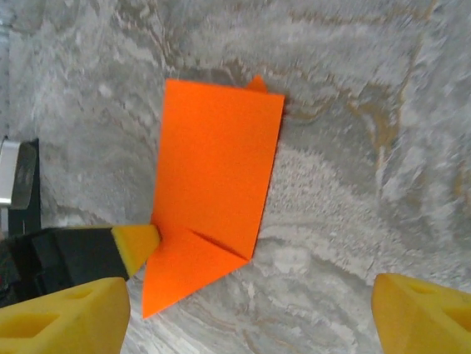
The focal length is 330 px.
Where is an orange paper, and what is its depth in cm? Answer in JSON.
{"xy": [219, 130], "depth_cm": 21.3}
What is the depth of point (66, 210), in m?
0.413
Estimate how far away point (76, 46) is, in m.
0.404
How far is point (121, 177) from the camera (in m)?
0.313
